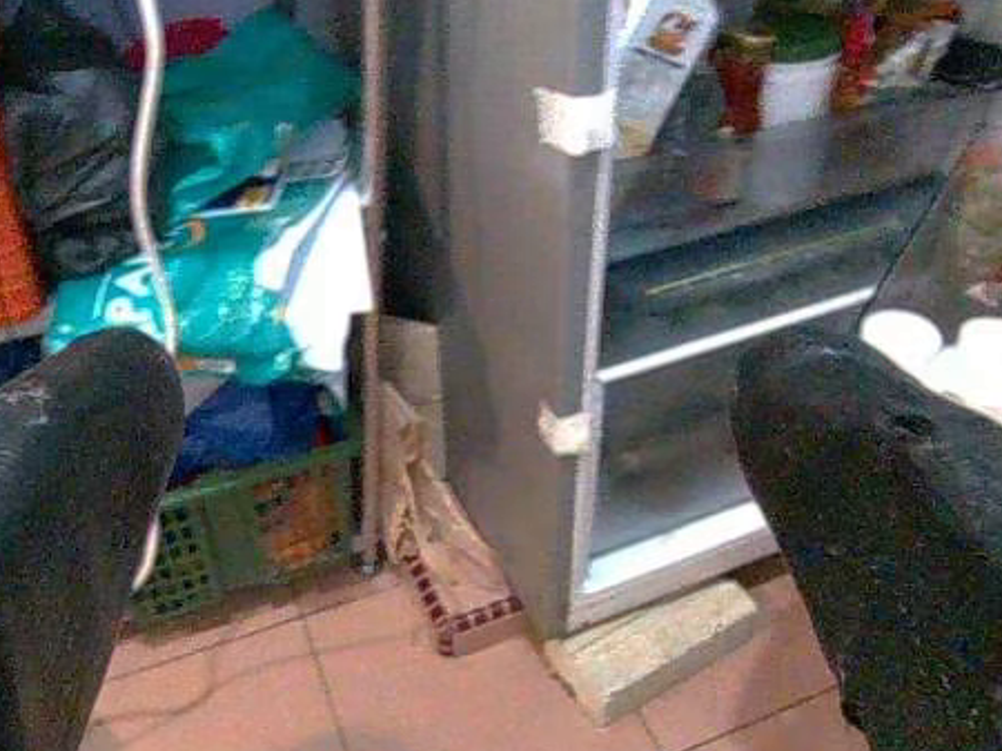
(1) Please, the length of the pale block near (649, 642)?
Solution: 21.4 cm.
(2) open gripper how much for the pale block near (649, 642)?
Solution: 7.7 cm.
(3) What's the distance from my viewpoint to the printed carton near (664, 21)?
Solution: 68.3 cm.
